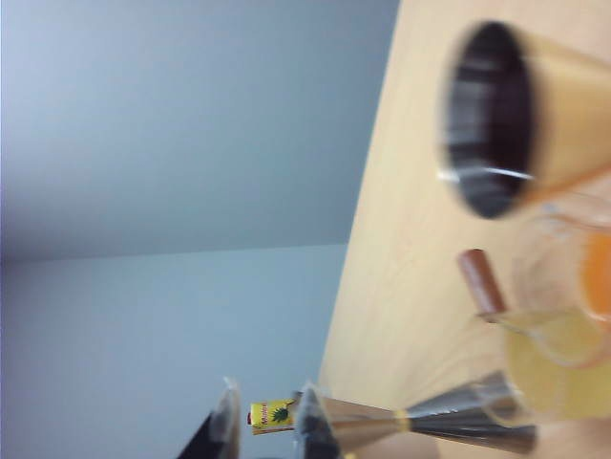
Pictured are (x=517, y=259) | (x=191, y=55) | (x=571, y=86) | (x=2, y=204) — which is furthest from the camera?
(x=2, y=204)

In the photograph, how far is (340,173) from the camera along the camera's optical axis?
7.831 feet

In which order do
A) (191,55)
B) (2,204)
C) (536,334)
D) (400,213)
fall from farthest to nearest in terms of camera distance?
(2,204) > (191,55) > (400,213) > (536,334)

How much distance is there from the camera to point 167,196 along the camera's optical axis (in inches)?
93.00

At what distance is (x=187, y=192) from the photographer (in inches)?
92.94

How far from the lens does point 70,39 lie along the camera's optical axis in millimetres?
1587

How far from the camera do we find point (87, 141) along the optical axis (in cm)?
200.9

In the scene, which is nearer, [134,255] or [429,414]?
[429,414]

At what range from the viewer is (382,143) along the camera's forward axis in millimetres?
601

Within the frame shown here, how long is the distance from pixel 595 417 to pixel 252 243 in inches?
102.77

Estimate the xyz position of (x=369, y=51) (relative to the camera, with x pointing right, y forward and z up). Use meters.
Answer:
(0.240, 1.777, 0.721)

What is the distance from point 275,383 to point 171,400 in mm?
554

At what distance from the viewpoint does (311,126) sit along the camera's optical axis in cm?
209.7

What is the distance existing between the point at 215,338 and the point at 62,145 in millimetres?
1294

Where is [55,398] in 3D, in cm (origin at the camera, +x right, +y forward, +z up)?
(-132.6, 226.4, -88.3)

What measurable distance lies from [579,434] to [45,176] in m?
2.43

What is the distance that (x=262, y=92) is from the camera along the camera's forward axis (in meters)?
1.89

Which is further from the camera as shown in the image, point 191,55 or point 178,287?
point 178,287

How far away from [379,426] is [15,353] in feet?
8.98

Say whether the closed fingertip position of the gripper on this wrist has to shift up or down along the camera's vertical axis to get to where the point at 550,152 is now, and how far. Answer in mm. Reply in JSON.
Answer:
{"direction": "up", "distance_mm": 52}

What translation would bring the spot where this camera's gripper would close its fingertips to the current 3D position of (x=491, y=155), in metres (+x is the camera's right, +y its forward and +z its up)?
(0.051, 0.006, 0.054)

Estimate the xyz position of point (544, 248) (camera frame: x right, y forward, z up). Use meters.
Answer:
(0.149, 0.278, -0.013)

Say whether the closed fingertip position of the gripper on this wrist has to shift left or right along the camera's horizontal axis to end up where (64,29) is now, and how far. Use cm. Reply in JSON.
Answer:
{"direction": "left", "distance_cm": 86.9}

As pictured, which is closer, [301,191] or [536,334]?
[536,334]

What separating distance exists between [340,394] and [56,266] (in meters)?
2.37

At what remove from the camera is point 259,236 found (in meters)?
2.75

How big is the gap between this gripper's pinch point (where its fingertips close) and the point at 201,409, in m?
2.45
